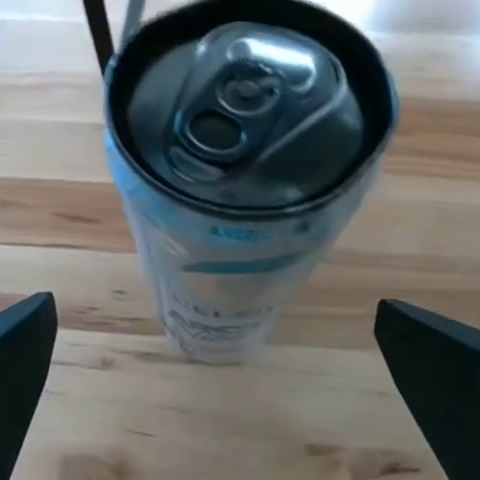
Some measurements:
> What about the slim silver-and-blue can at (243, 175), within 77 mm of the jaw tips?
yes
